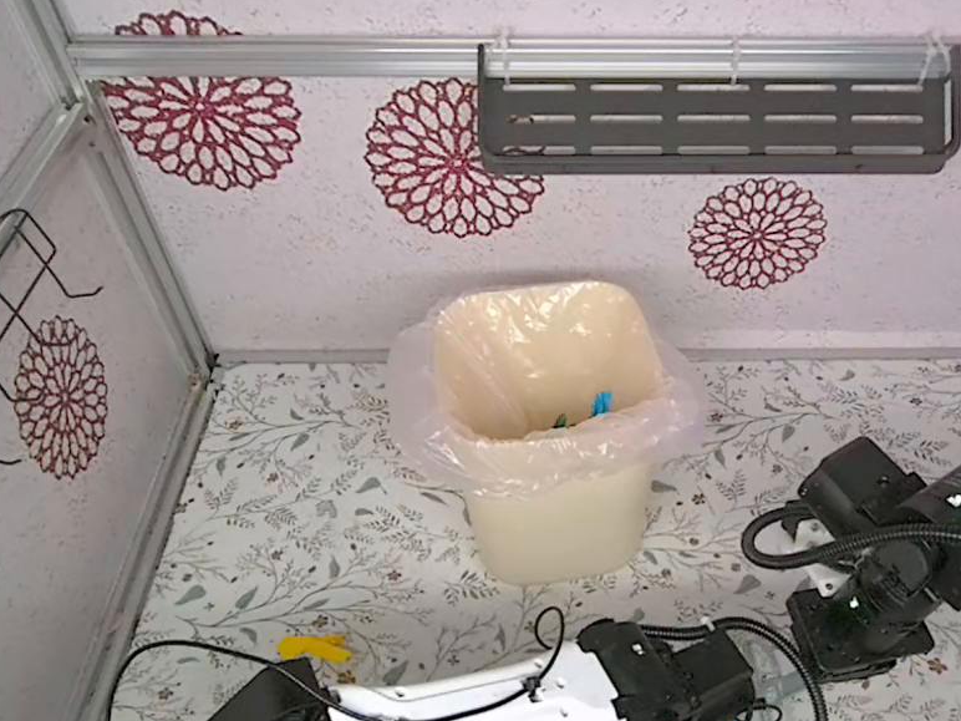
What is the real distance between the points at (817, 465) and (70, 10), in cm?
84.8
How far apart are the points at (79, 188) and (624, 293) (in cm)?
61.9
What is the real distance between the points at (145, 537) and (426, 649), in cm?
40.5
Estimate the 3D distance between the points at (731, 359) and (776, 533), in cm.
28.8
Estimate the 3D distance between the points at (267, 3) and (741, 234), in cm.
58.3
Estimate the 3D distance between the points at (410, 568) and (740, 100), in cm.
61.2
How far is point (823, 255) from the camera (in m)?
1.175
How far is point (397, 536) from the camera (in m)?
1.060
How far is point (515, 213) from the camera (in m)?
1.113
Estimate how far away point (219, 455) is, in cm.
113.2
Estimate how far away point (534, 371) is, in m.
0.956
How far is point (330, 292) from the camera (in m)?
1.192
